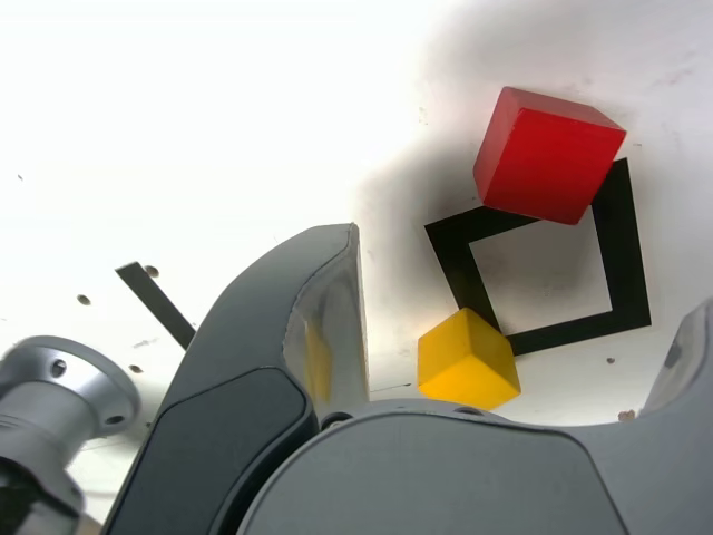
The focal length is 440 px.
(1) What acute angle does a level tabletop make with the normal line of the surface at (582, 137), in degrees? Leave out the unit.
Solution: 88
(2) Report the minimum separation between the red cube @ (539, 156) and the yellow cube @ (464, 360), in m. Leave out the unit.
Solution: 0.08
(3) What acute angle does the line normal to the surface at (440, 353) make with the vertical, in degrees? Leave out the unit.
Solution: 84
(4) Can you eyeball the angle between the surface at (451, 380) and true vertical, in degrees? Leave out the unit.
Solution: 89
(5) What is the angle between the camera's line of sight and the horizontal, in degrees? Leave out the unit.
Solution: 56
